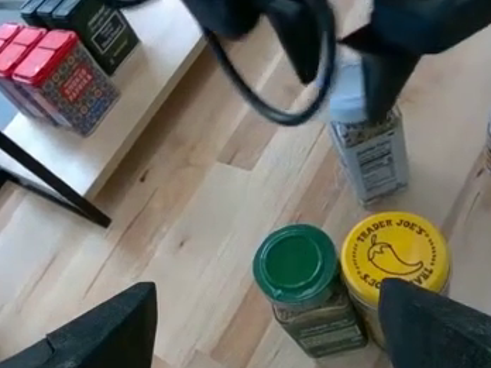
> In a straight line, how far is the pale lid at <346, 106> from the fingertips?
7.8 inches
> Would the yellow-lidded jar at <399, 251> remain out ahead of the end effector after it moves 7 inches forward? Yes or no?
no
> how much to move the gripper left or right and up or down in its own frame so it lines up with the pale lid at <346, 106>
right by 2.6 inches, then up by 1.0 inches
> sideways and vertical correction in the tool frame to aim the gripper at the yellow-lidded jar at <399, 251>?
right by 2.9 inches, then down by 1.2 inches
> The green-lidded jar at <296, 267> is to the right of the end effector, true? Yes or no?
yes
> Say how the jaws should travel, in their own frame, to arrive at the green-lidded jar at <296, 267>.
right by 1.1 inches, then down by 1.8 inches, then forward by 4.5 inches
